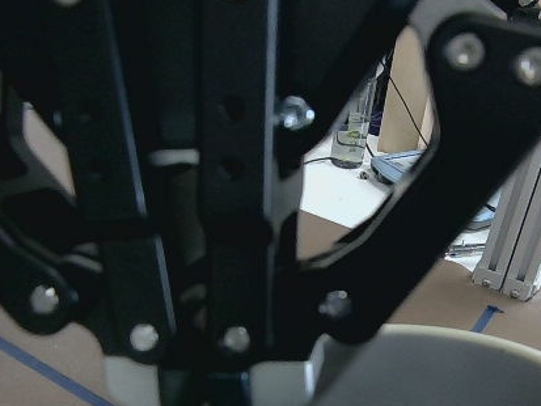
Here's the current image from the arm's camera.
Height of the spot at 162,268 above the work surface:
27.7 cm.
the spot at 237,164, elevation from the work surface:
29.8 cm.
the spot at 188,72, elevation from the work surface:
31.1 cm.
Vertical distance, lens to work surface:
33.7 cm.
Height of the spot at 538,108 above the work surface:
31.6 cm.
